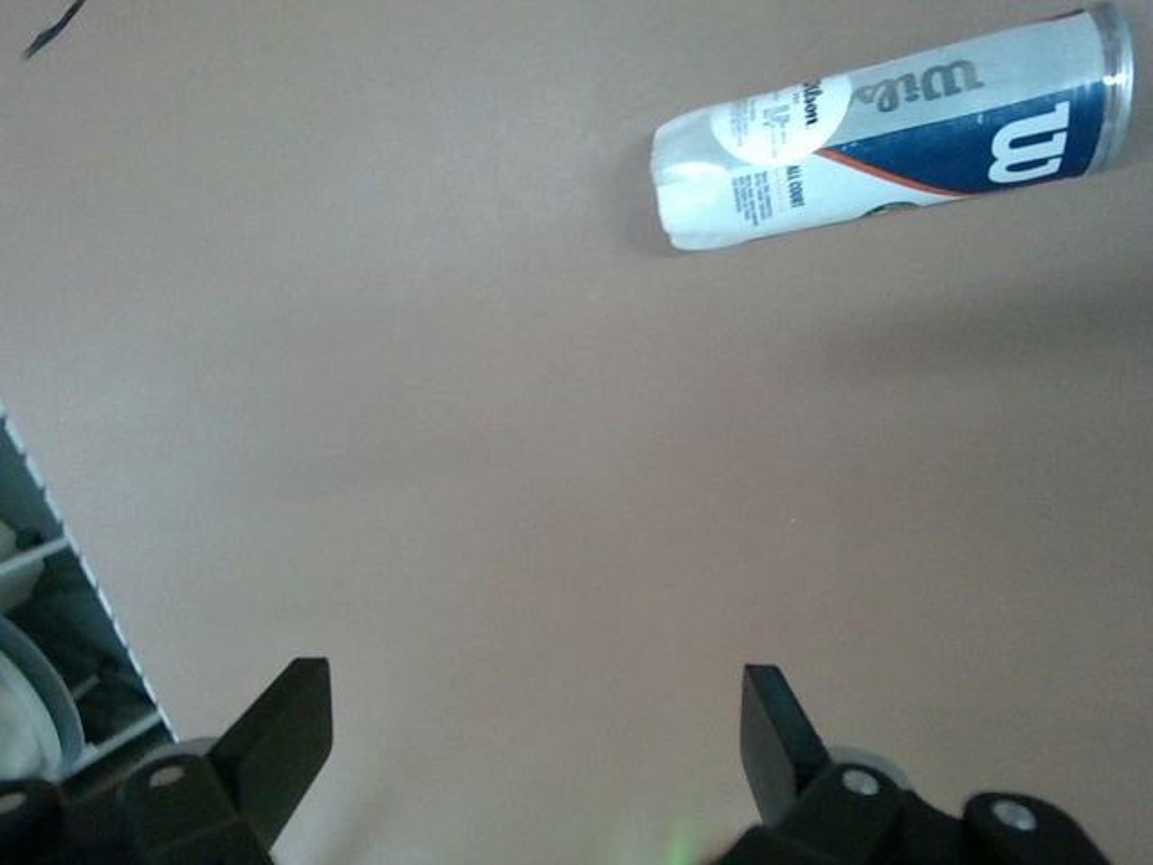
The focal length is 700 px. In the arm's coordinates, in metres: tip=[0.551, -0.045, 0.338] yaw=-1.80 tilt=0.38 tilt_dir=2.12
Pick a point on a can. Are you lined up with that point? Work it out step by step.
Can: at (1022, 107)
Spot straight below the gripper: (706, 361)
Error right in the image ≈ 0.147 m
Error up in the image ≈ 0.146 m
Image right, in the arm's axes = (cos(yaw), sin(yaw)) = (cos(-1.80), sin(-1.80)) = (-0.227, -0.974)
Image up, in the arm's axes = (-sin(yaw), cos(yaw)) = (0.974, -0.227)
Move = error right · image right + error up · image up = 0.147 · (-0.227, -0.974) + 0.146 · (0.974, -0.227) = (0.109, -0.176) m
New position = tip + move = (0.551, -0.045) + (0.109, -0.176) = (0.660, -0.221) m
Distance to move = √(0.109² + (-0.176)²) = 0.207 m
Lined up (within 0.02 m)? 0.207 ≥ 0.02, so no
